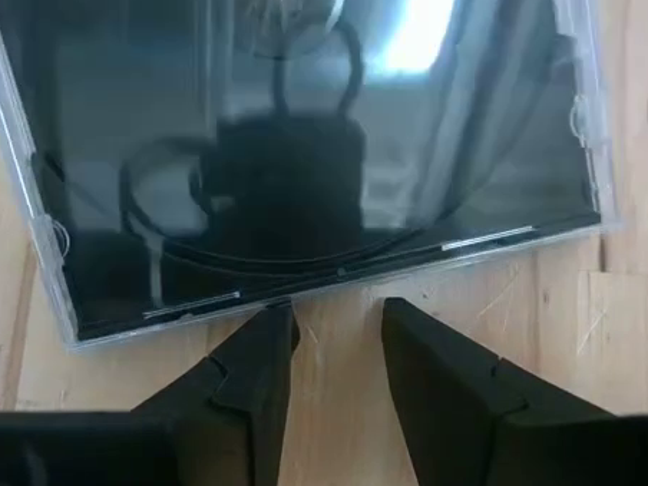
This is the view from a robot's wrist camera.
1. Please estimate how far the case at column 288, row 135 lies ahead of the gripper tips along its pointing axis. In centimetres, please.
about 0.6 cm
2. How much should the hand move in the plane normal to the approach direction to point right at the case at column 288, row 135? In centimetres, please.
left 1.1 cm and up 4.1 cm
